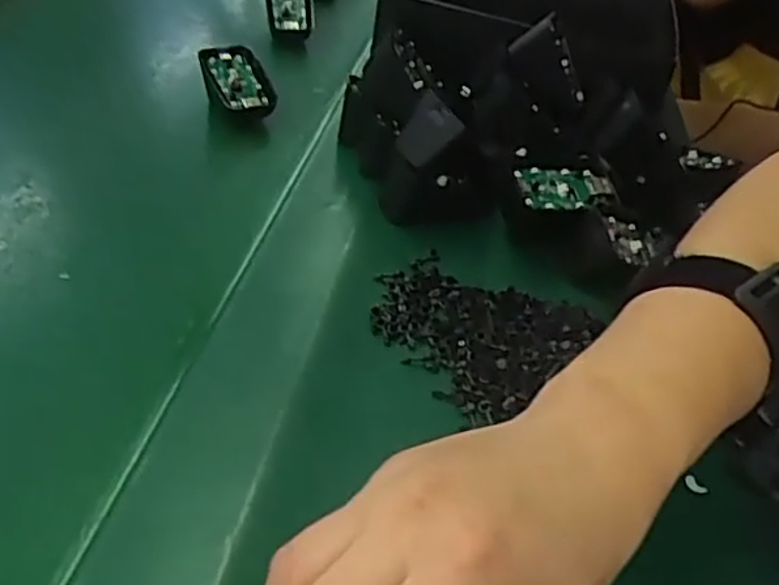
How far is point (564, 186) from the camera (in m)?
0.464
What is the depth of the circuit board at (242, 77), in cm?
56.8
